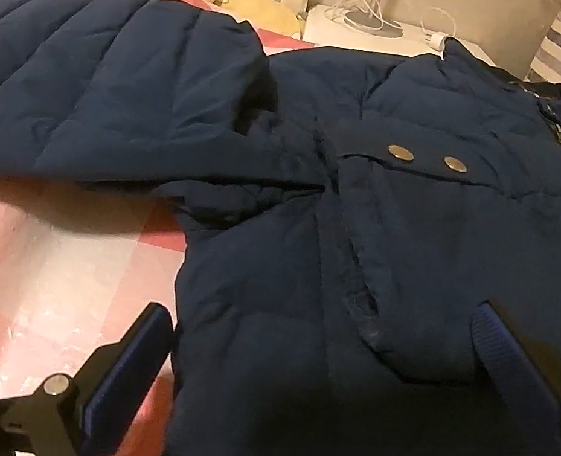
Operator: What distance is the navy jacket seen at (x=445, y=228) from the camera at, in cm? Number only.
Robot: 13.0
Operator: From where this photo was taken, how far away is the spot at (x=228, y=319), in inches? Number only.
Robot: 4.5
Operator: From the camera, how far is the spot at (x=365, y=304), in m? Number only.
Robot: 0.114
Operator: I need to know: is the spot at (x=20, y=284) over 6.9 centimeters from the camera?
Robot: yes
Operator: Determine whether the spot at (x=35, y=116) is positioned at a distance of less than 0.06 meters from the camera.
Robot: no
